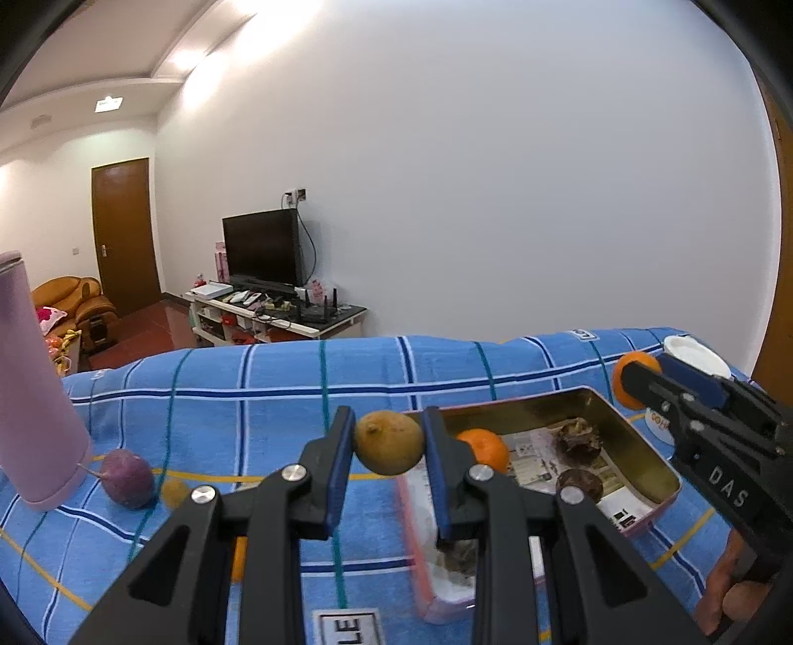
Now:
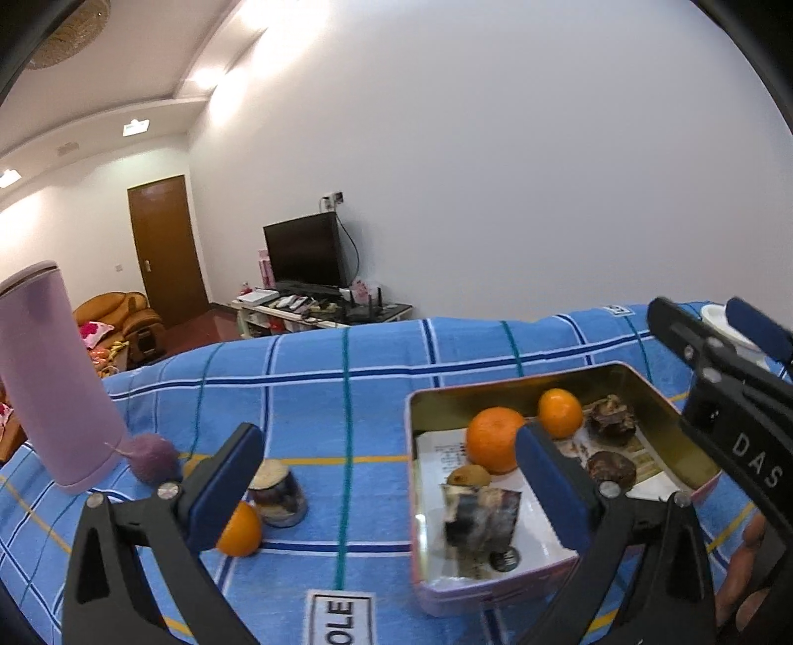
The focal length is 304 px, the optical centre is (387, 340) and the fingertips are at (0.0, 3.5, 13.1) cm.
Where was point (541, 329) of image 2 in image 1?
[512, 351]
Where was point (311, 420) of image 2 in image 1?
[289, 437]
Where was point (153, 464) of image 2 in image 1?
[131, 484]
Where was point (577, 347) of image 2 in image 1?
[546, 370]
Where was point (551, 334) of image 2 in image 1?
[522, 357]
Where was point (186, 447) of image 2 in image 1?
[158, 462]
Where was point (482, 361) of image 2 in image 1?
[458, 382]
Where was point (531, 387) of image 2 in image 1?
[504, 409]
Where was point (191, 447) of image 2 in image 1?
[163, 462]
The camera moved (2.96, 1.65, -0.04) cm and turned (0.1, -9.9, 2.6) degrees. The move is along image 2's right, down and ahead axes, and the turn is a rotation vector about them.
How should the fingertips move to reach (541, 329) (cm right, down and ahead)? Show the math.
In image 1: (512, 351)
Lens distortion: too large to triangulate
Depth ≈ 27.1 cm
Right of the camera ≈ 15.1 cm
Down from the camera ≈ -1.1 cm
Offset = (right, down, depth) - fingertips = (15.1, -1.1, 27.1) - (0.0, 3.5, 13.1) = (15.1, -4.6, 14.0) cm
Would closing now pinch that exact spot? no
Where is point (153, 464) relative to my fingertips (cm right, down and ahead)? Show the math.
In image 1: (131, 484)
Lens distortion: too large to triangulate
Depth ≈ 17.7 cm
Right of the camera ≈ -19.1 cm
Down from the camera ≈ 10.1 cm
Offset = (right, down, depth) - fingertips = (-19.1, 10.1, 17.7) - (0.0, 3.5, 13.1) = (-19.1, 6.6, 4.6) cm
Would closing now pinch that exact spot? no
